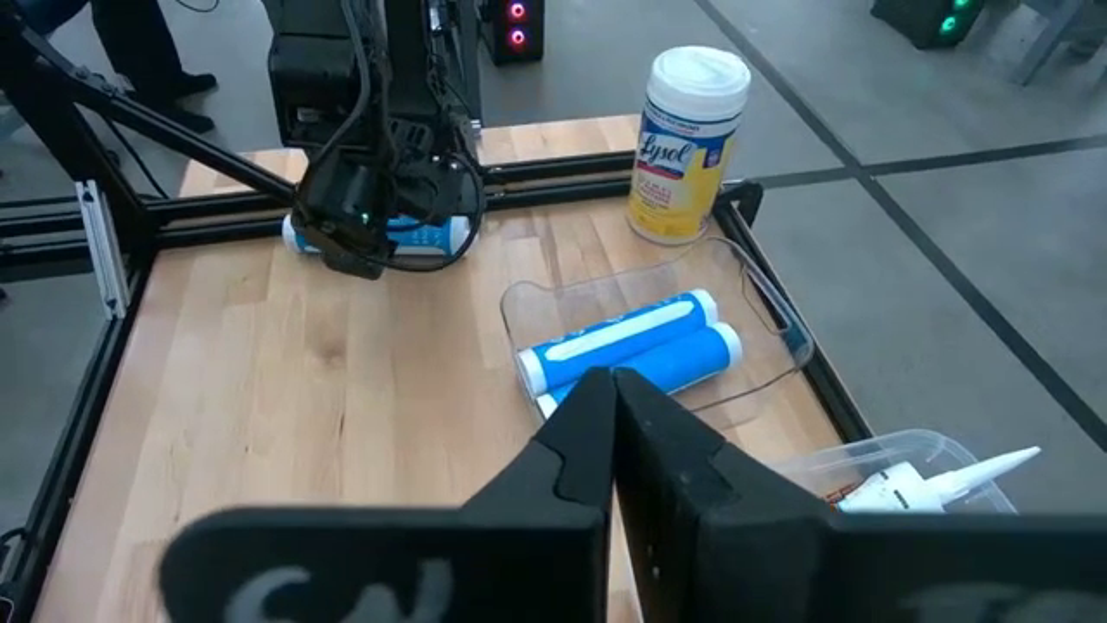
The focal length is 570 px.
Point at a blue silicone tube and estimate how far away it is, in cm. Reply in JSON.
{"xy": [556, 362], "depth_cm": 53.5}
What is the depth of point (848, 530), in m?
0.036
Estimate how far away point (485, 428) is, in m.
0.553
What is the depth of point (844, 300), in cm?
178.5
